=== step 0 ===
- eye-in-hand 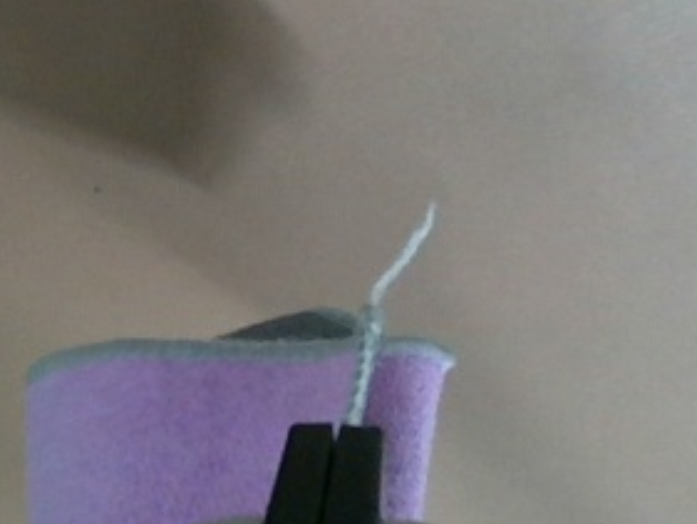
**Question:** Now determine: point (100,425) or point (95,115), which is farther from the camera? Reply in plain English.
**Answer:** Probably point (95,115).

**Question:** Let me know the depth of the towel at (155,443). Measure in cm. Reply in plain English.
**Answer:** That's 19.5 centimetres.

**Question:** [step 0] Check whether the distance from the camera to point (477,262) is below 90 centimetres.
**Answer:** Yes

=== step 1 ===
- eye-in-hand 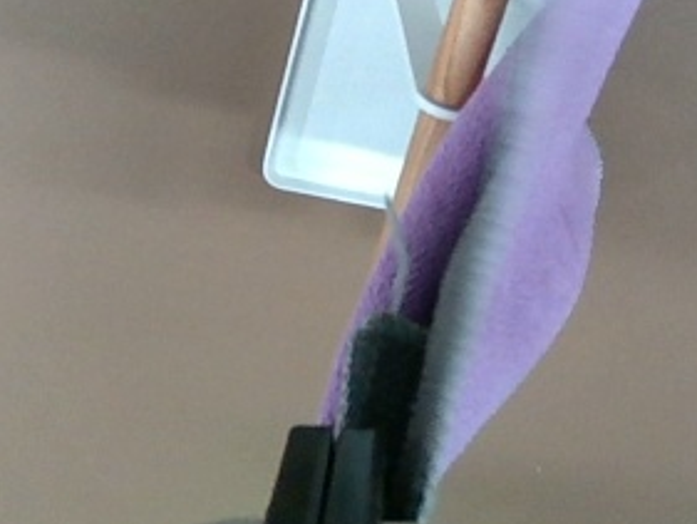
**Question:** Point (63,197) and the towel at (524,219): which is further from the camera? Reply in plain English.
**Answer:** It's point (63,197).

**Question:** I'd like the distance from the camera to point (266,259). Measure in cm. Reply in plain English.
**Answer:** 46.8 centimetres.

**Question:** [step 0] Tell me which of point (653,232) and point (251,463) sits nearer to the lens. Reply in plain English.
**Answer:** I'd say point (251,463).

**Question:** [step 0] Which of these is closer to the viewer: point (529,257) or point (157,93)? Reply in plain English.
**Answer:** Point (157,93) is the nearer one.

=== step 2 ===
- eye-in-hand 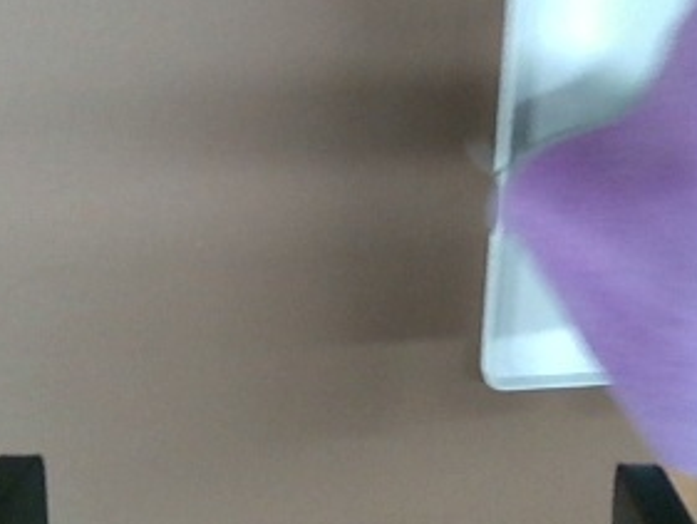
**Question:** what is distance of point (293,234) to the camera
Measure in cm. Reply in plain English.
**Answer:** I'd estimate 41.4 centimetres.

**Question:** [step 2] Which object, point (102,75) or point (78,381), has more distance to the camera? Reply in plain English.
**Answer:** My answer is point (78,381).

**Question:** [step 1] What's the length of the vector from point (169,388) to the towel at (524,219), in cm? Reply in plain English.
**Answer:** Just about 38.0 centimetres.

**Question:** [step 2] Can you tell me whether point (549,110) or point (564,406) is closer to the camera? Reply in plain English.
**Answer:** The closer one is point (549,110).

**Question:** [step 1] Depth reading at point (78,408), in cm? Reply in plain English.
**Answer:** 52.6 centimetres.

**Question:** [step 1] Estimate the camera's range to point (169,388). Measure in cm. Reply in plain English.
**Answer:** Around 51.9 centimetres.

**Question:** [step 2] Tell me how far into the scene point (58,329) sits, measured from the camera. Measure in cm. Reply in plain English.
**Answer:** 42.3 centimetres, roughly.

